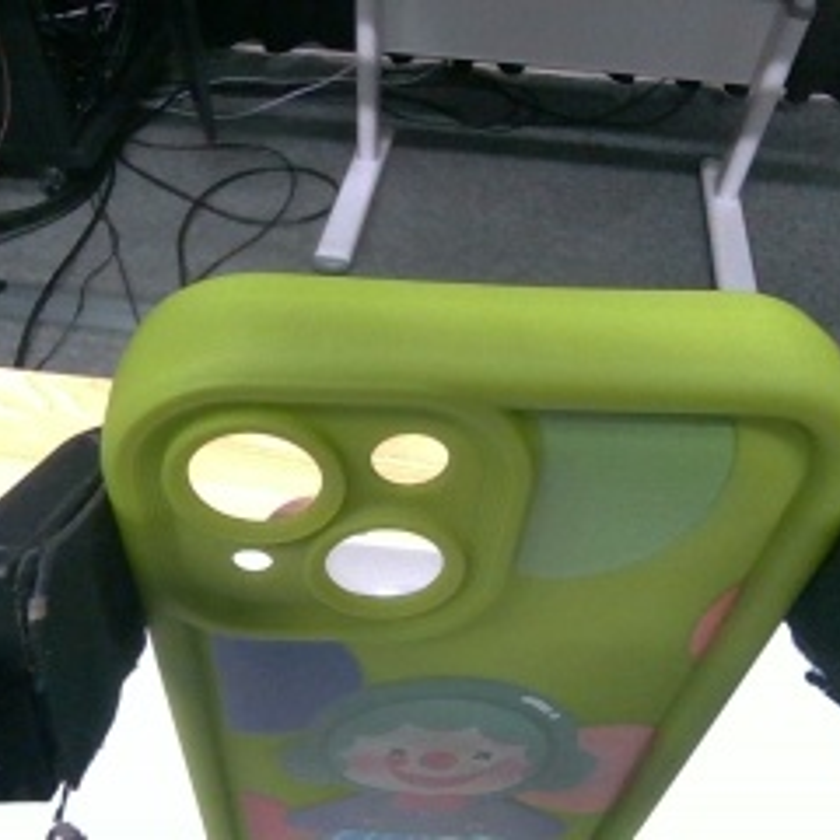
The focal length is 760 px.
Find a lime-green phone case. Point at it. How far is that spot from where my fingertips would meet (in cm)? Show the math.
Where the fingertips would meet: pixel (444, 462), depth ~ 11.2 cm
Lime-green phone case: pixel (463, 621), depth ~ 8.4 cm
Ahead = object depth - fingertip depth = 8.4 - 11.2 = -2.8 cm
Right of the fingertips ~ 0.0 cm
Down from the fingertips ~ 1.6 cm
Distance = sqrt(ahead**2 + right**2 + down**2) = sqrt((-2.8)**2 + 0.0**2 + 1.6**2) = 3.2 cm
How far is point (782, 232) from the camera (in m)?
1.54
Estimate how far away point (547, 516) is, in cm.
7.7
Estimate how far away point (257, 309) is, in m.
0.07
